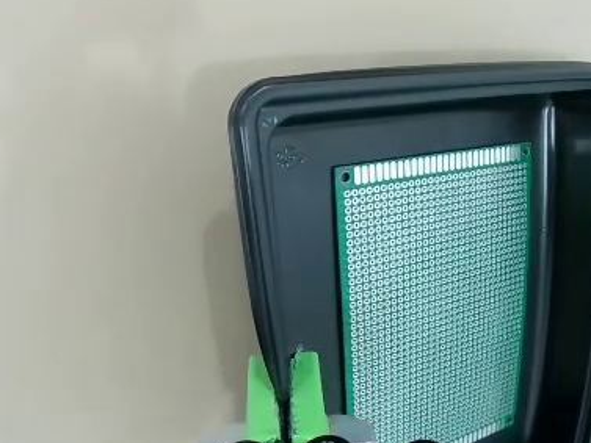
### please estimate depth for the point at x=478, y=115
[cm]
16.5

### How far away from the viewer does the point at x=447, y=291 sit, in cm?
17.5

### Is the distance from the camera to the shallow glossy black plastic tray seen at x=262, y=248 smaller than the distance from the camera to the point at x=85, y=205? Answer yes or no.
Yes.

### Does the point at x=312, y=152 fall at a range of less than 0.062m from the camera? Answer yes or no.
No.

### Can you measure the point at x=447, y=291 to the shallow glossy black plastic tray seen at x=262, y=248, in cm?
7.6

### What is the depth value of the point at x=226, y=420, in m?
0.186

